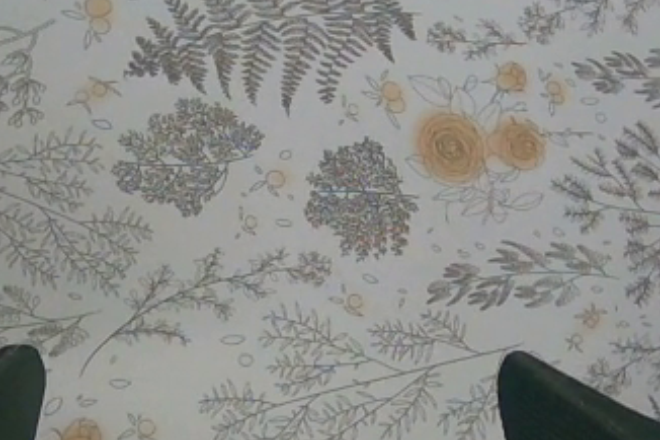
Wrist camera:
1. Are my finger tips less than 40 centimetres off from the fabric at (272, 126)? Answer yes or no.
Yes.
